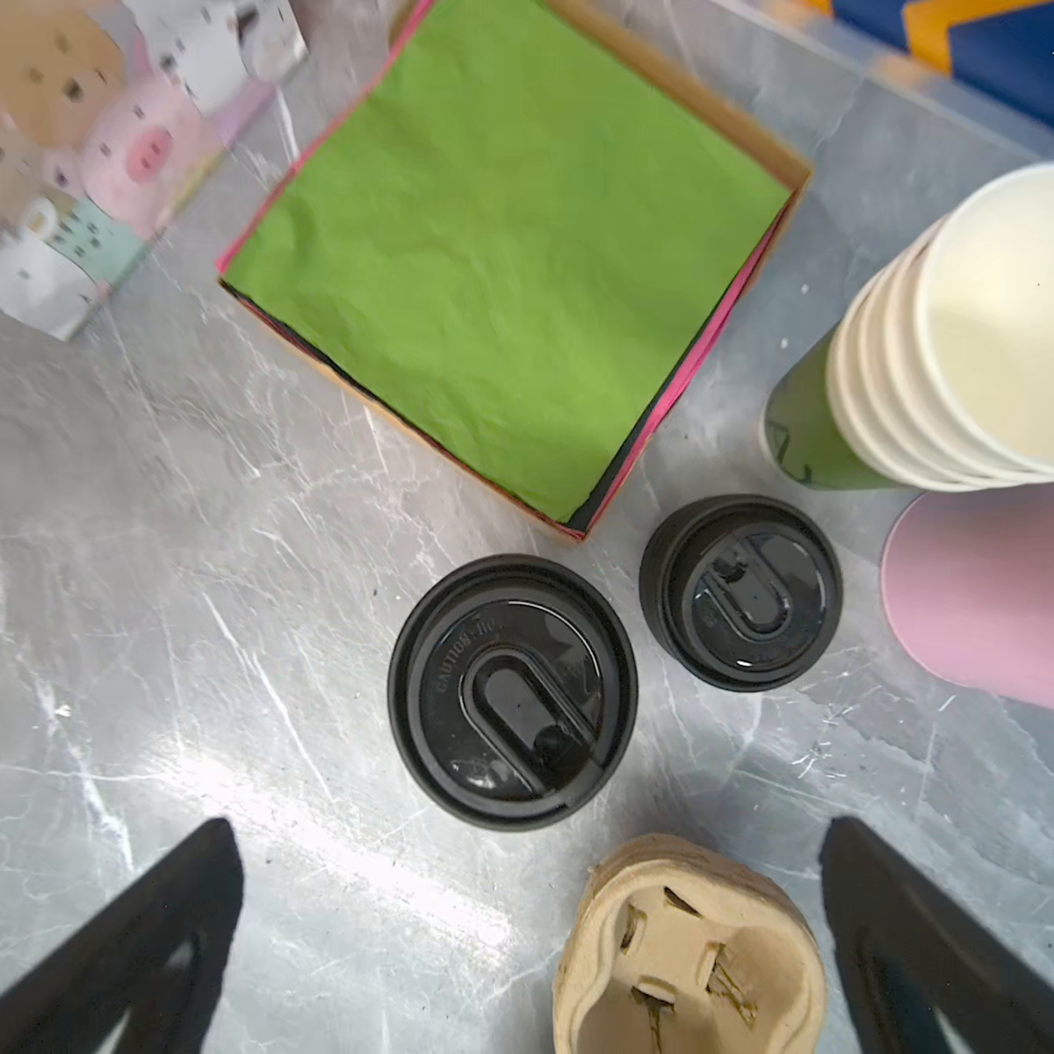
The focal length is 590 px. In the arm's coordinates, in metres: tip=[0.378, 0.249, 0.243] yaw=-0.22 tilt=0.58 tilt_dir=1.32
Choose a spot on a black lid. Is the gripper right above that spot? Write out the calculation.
Black lid: pixel (511, 693)
Where the gripper would land: (529, 717)
Offset right in the picture ≈ -0.006 m
Offset up in the picture ≈ 0.008 m
Picture right, in the arm's axes = (cos(yaw), sin(yaw)) = (cos(-0.22), sin(-0.22)) = (0.976, -0.218)
Picture up, in the arm's axes = (-sin(yaw), cos(yaw)) = (0.218, 0.976)
Move = offset right × picture right + offset up × picture up = -0.006 × (0.976, -0.218) + 0.008 × (0.218, 0.976) = (-0.004, 0.009) m
New position = tip + move = (0.378, 0.249) + (-0.004, 0.009) = (0.374, 0.258) m
Length of the move = √((-0.004)² + 0.009²) = 0.010 m
Lined up (within 0.02 m)? 0.010 < 0.02, so yes
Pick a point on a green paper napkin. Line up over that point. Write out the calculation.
Green paper napkin: pixel (506, 247)
Where the gripper would land: (529, 717)
Offset right in the picture ≈ -0.011 m
Offset up in the picture ≈ 0.193 m
Picture right, in the arm's axes = (cos(yaw), sin(yaw)) = (cos(-0.22), sin(-0.22)) = (0.976, -0.218)
Picture up, in the arm's axes = (-sin(yaw), cos(yaw)) = (0.218, 0.976)
Move = offset right × picture right + offset up × picture up = -0.011 × (0.976, -0.218) + 0.193 × (0.218, 0.976) = (0.031, 0.191) m
New position = tip + move = (0.378, 0.249) + (0.031, 0.191) = (0.409, 0.440) m
Length of the move = √(0.031² + 0.191²) = 0.193 m
Lined up before the move (within 0.02 m)? 0.193 ≥ 0.02, so no
